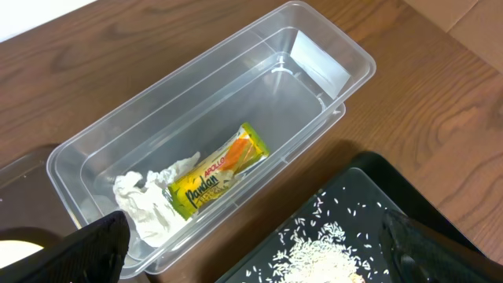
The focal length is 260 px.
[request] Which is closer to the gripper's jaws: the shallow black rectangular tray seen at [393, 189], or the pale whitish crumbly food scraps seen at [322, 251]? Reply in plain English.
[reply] The pale whitish crumbly food scraps is closer.
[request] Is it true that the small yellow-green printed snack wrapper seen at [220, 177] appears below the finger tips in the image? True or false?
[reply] False.
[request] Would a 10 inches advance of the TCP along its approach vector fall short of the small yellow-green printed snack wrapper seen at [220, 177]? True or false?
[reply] false
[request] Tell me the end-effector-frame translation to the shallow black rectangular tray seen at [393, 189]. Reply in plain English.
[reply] Measured from the fingertips in gripper coordinates, the shallow black rectangular tray seen at [393, 189] lies 6.8 inches to the right, 4.3 inches down and 7.3 inches forward.
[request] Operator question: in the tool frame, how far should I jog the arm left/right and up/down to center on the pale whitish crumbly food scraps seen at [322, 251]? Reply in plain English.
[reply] To center the pale whitish crumbly food scraps seen at [322, 251] on the tool axis, the gripper moves 3.3 inches to the right and 6.6 inches down.
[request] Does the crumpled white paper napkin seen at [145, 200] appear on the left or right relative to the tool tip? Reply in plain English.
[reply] Pretty sure it's left.
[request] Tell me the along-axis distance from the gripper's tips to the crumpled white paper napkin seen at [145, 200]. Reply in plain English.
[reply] Around 6.0 inches forward.
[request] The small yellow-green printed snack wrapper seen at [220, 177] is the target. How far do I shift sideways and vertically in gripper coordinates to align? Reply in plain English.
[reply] Move 1.4 inches to the left and 3.8 inches down.
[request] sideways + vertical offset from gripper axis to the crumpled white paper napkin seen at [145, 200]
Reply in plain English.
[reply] The in-plane displacement from the gripper axis to the crumpled white paper napkin seen at [145, 200] amounts to 4.5 inches to the left and 4.0 inches down.
